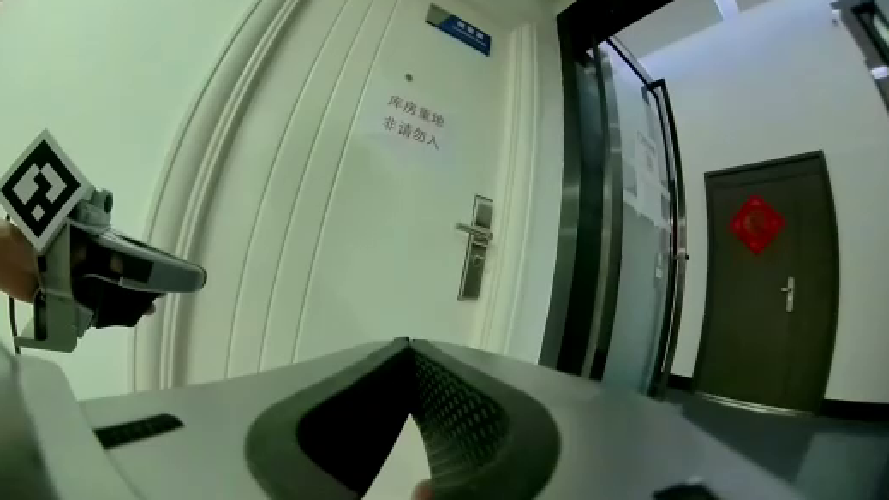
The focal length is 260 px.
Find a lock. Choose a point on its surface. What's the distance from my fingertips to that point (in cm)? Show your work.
Where the fingertips would meet: at (393, 341), depth ~ 10.7 cm
Lock: at (477, 247), depth ~ 77.1 cm
Ahead = object depth - fingertip depth = 77.1 - 10.7 = 66.4 cm
Right of the fingertips ~ 21.3 cm
Down from the fingertips ~ 3.1 cm
Total distance = sqrt(ahead**2 + right**2 + down**2) = sqrt(66.4**2 + 21.3**2 + 3.1**2) = 69.8 cm
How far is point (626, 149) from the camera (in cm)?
87.7
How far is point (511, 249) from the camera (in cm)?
77.5
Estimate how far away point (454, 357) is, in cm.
9.0
